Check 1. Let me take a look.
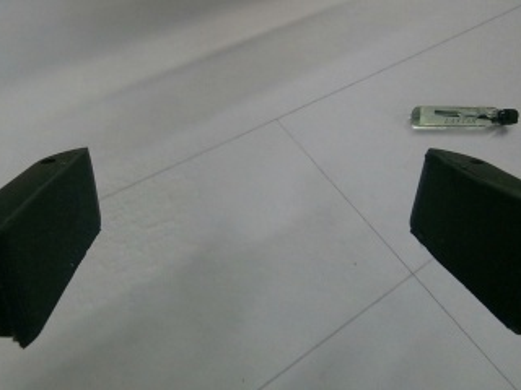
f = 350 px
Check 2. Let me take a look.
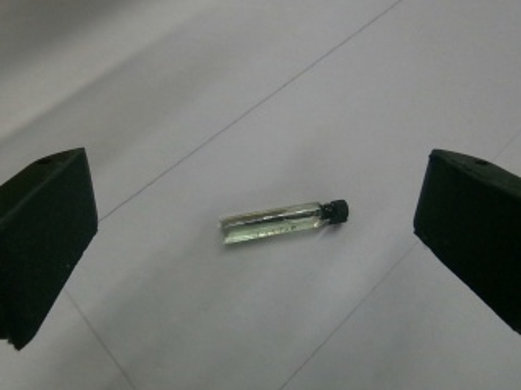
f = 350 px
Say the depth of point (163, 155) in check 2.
Its depth is about 15.2 centimetres.
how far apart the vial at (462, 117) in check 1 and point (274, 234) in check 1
Estimated: 11.6 centimetres.
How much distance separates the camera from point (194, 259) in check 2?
That's 13.8 centimetres.
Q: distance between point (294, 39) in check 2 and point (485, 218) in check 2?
I'd say 14.2 centimetres.
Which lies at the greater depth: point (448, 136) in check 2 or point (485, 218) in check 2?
Point (448, 136) in check 2, by depth.
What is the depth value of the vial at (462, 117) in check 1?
About 18.3 centimetres.
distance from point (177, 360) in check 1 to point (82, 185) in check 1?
Approximately 7.0 centimetres.
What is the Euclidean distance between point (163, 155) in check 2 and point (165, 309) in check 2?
Somewhere around 6.5 centimetres.
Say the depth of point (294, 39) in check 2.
Depth: 18.5 centimetres.
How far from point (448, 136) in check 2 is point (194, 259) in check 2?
Around 13.1 centimetres.
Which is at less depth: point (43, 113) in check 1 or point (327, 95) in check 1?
That's point (43, 113) in check 1.
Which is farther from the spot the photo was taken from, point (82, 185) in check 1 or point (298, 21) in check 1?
Point (298, 21) in check 1 is farther.
